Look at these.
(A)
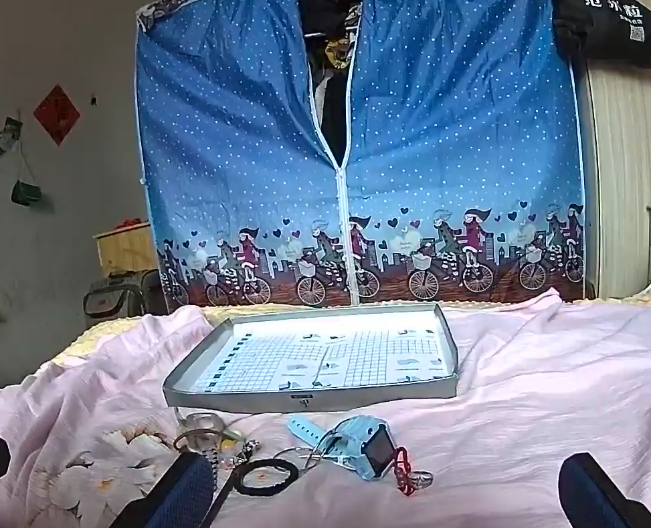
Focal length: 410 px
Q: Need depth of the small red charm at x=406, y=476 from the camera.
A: 29.0 centimeters
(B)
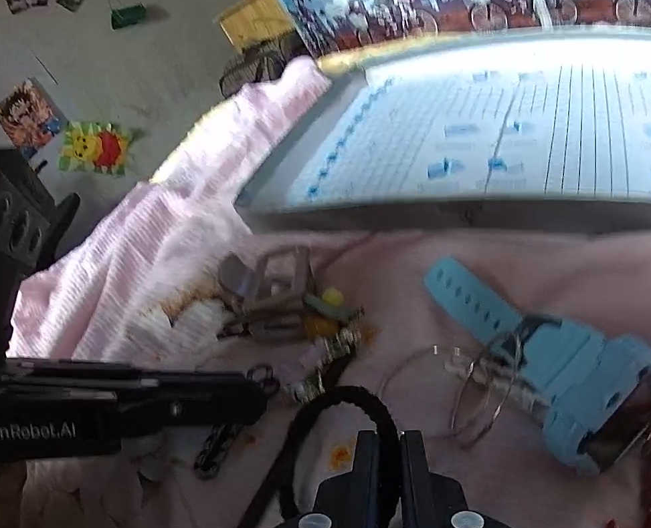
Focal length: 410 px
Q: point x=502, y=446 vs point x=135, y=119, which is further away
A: point x=135, y=119
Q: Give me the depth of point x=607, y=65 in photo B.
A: 26.9 centimeters
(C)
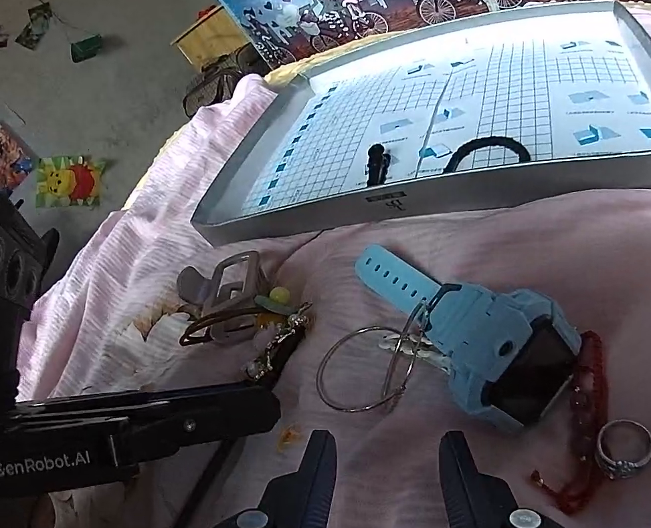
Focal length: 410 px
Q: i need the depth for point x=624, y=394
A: 10.7 centimeters
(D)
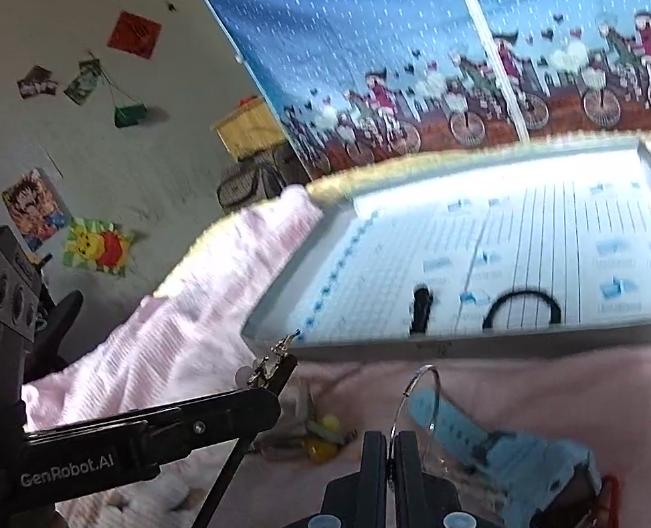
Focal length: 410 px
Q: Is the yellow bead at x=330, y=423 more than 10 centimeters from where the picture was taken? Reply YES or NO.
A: YES
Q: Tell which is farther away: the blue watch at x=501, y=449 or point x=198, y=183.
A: point x=198, y=183
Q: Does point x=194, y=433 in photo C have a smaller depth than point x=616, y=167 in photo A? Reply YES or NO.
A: YES
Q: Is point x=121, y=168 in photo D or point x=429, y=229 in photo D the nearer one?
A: point x=429, y=229 in photo D
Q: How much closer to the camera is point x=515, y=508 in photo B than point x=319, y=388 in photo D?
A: 18.7 centimeters
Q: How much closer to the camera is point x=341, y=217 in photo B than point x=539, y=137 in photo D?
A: 67.3 centimeters
